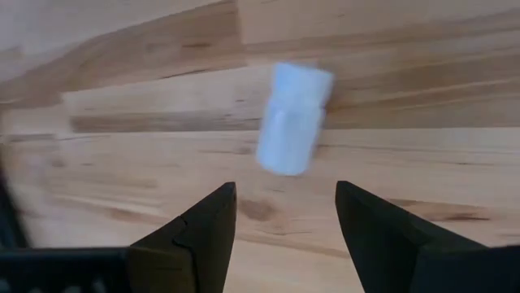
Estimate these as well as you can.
[request] What's the camera's distance to the white bottle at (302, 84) (millimeters)?
[reply] 141 mm.
[request] State the lateral offset of the white bottle with respect to the gripper tips. (Unit: millimeters)
[reply] Right by 9 mm.
[request] In the image seen by the wrist camera, must the arm shift upward or downward to aim at the white bottle?
[reply] Up.
